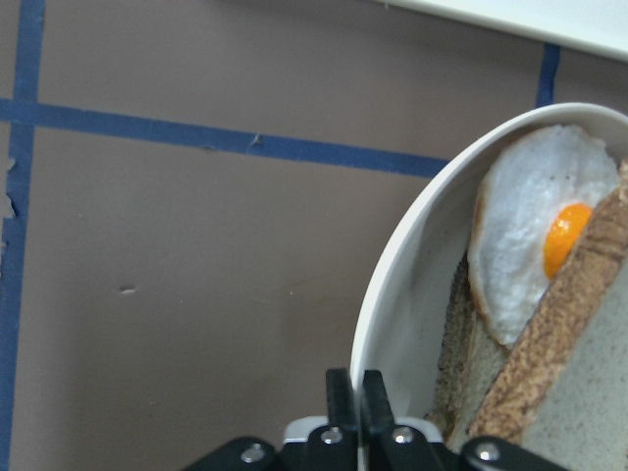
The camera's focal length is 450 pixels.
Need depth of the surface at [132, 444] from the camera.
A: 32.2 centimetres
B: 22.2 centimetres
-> B: 22.2 centimetres
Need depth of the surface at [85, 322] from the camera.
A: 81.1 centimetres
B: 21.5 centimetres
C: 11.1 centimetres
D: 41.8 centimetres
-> B: 21.5 centimetres
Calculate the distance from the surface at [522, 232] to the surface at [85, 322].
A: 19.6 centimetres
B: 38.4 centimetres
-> A: 19.6 centimetres
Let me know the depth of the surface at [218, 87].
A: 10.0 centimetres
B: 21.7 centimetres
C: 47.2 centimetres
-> B: 21.7 centimetres
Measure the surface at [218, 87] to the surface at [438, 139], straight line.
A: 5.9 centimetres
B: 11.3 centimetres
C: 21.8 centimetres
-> B: 11.3 centimetres
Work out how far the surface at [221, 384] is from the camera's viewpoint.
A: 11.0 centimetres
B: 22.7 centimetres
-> B: 22.7 centimetres
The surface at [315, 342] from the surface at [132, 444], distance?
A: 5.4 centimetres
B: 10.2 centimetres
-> B: 10.2 centimetres
